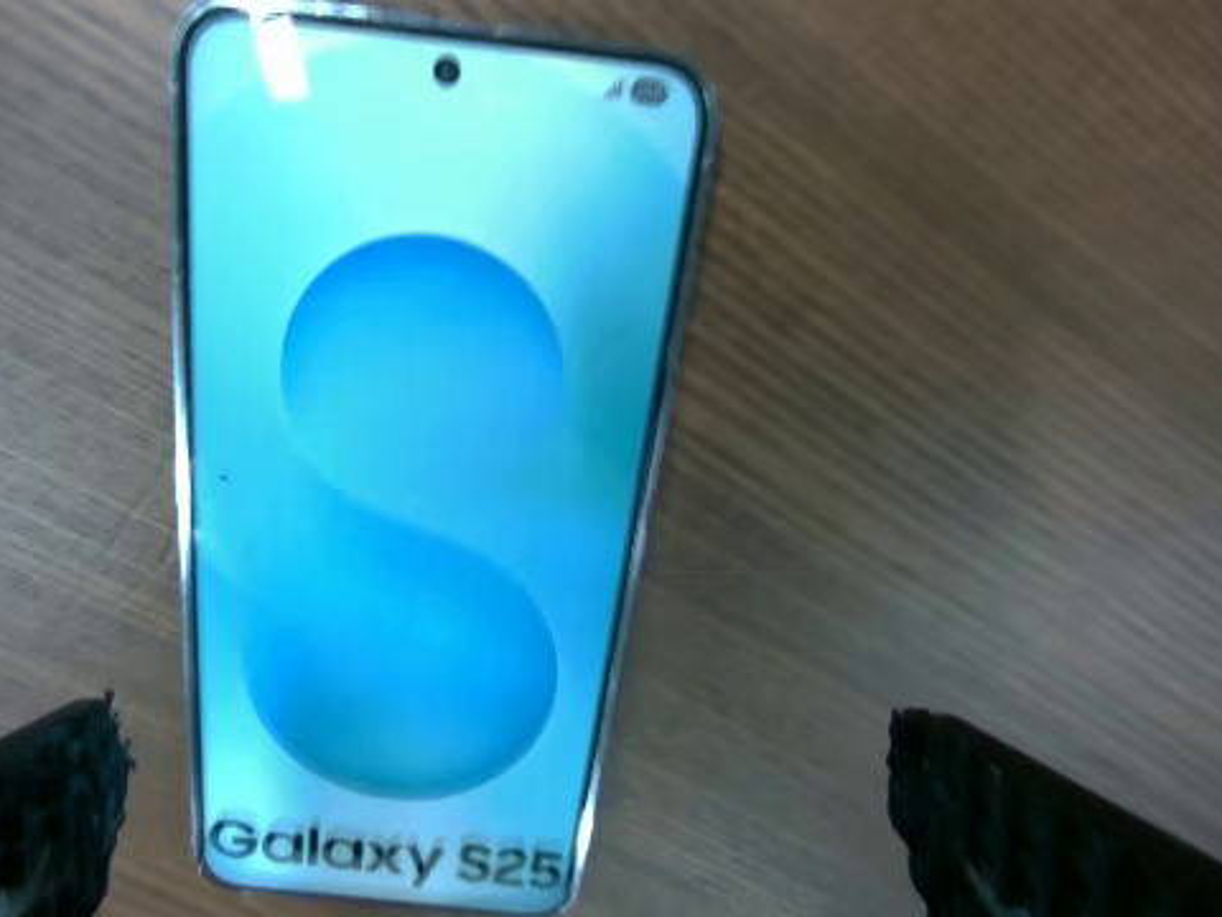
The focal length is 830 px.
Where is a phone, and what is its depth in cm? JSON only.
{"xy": [446, 177], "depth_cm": 11.2}
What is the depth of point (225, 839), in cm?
14.8
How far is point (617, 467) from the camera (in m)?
0.126
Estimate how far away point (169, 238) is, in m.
0.119
